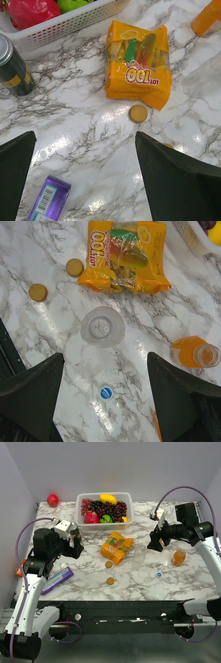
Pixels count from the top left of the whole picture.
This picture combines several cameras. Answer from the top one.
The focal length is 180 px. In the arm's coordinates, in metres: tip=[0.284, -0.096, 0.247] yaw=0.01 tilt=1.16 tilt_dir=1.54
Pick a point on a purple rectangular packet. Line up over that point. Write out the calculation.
Purple rectangular packet: at (47, 202)
Going straight down, the gripper lands at: (78, 153)
Offset right in the image ≈ -0.053 m
Offset up in the image ≈ -0.085 m
Image right, in the arm's axes = (cos(yaw), sin(yaw)) = (cos(0.01), sin(0.01)) = (1.000, 0.010)
Image up, in the arm's axes = (-sin(yaw), cos(yaw)) = (-0.010, 1.000)
Move = offset right × image right + offset up × image up = -0.053 × (1.000, 0.010) + (-0.085) × (-0.010, 1.000) = (-0.052, -0.086) m
Target = tip + move = (0.284, -0.096) + (-0.052, -0.086) = (0.232, -0.182) m
Length of the move = √((-0.052)² + (-0.086)²) = 0.100 m
Lined up before the move (within 0.02 m)? 0.100 ≥ 0.02, so no
